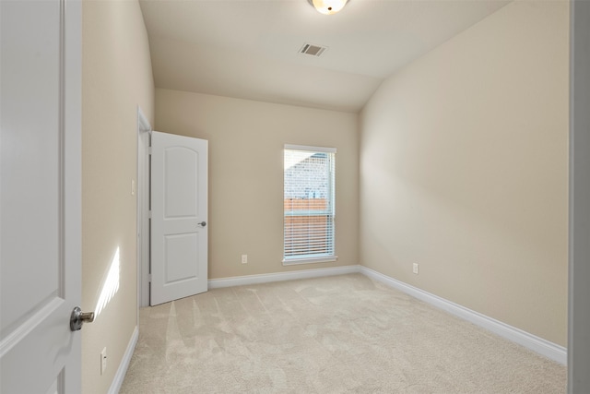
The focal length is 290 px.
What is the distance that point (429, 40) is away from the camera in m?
3.18

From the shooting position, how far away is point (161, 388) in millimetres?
1898

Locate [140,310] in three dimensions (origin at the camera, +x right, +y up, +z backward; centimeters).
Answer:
(-170, -125, -317)

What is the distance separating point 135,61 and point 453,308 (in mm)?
3904

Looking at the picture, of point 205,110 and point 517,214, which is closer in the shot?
point 517,214

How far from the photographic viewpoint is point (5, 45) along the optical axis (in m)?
0.54

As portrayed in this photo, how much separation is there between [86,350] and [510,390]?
2.49m

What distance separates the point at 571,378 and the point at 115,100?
2.33 metres

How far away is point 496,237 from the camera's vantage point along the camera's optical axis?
8.86 feet

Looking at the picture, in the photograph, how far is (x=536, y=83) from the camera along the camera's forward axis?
7.82ft

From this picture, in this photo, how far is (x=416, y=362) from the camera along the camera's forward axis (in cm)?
219

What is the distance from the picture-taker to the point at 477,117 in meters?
2.86

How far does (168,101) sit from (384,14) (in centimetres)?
277

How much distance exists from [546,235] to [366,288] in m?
2.14

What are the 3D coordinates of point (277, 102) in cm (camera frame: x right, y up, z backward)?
(-27, 140, -429)

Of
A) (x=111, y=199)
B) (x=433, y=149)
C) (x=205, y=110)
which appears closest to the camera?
(x=111, y=199)

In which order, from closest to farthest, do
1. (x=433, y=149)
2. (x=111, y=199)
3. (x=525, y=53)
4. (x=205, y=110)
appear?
1. (x=111, y=199)
2. (x=525, y=53)
3. (x=433, y=149)
4. (x=205, y=110)

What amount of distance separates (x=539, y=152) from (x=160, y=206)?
12.3 ft

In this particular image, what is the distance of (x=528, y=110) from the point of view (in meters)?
2.44

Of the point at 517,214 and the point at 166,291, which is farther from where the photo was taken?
the point at 166,291

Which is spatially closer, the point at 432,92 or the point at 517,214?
the point at 517,214

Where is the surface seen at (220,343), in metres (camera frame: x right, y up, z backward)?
(-0.63, -1.25, -2.46)

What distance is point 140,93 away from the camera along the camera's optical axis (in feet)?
8.91
